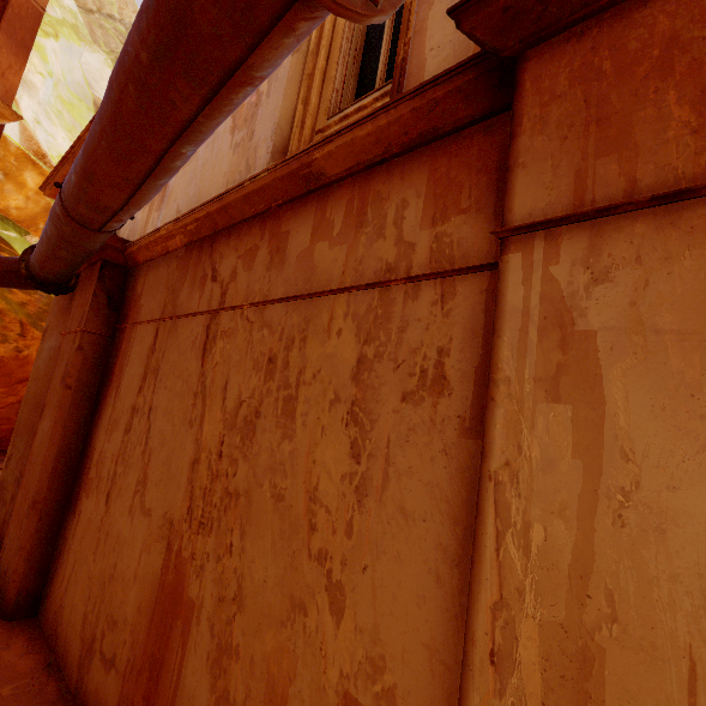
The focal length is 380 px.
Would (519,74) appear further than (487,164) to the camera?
No

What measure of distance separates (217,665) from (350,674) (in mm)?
952

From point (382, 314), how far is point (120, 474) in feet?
9.83

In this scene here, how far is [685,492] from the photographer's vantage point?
34.5 inches

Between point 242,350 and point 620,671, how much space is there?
2311 millimetres

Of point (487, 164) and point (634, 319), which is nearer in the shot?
point (634, 319)

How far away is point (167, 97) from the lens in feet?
5.81

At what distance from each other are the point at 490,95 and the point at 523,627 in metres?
1.98

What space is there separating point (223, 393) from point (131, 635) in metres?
1.83

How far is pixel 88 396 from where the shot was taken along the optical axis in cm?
427

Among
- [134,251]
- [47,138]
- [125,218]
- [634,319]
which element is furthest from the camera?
[47,138]

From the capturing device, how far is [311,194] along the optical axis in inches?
98.9

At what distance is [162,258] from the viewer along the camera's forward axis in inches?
157

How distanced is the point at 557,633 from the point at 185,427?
2593 mm

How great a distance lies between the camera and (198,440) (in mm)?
2681

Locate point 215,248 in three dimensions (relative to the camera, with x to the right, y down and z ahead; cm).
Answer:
(-117, -88, 324)

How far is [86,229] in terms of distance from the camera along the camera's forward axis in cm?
336

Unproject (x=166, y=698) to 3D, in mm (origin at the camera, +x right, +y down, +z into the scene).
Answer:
(-1113, 2053, 2226)

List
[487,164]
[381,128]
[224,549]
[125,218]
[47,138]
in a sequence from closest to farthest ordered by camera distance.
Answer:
1. [487,164]
2. [381,128]
3. [224,549]
4. [125,218]
5. [47,138]

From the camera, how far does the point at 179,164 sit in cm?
238

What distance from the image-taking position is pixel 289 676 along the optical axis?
5.59ft

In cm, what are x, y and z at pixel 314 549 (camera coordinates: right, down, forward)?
(-18, 93, 179)

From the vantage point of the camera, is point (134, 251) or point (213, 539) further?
point (134, 251)
